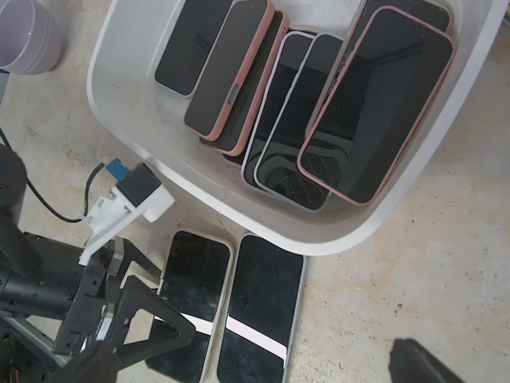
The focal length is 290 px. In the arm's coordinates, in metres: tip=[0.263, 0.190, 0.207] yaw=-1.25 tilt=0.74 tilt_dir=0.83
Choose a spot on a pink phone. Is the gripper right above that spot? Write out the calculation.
Pink phone: pixel (246, 23)
Where the gripper would land: (340, 269)
Error right in the image ~ -0.086 m
Error up in the image ~ 0.240 m
Image right, in the arm's axes = (cos(yaw), sin(yaw)) = (cos(-1.25), sin(-1.25)) = (0.315, -0.949)
Image up, in the arm's axes = (-sin(yaw), cos(yaw)) = (0.949, 0.315)
Move = error right * image right + error up * image up = -0.086 * (0.315, -0.949) + 0.240 * (0.949, 0.315) = (0.201, 0.157) m
Target = tip + move = (0.263, 0.190) + (0.201, 0.157) = (0.464, 0.347) m
Distance to move = sqrt(0.201**2 + 0.157**2) = 0.255 m
Lined up (within 0.02 m)? 0.255 >= 0.02, so no
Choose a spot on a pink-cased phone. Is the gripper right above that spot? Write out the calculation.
Pink-cased phone: pixel (235, 84)
Where the gripper would land: (340, 269)
Error right in the image ~ -0.098 m
Error up in the image ~ 0.175 m
Image right, in the arm's axes = (cos(yaw), sin(yaw)) = (cos(-1.25), sin(-1.25)) = (0.315, -0.949)
Image up, in the arm's axes = (-sin(yaw), cos(yaw)) = (0.949, 0.315)
Move = error right * image right + error up * image up = -0.098 * (0.315, -0.949) + 0.175 * (0.949, 0.315) = (0.135, 0.148) m
Target = tip + move = (0.263, 0.190) + (0.135, 0.148) = (0.398, 0.338) m
Distance to move = sqrt(0.135**2 + 0.148**2) = 0.200 m
Lined up (within 0.02 m)? 0.200 >= 0.02, so no
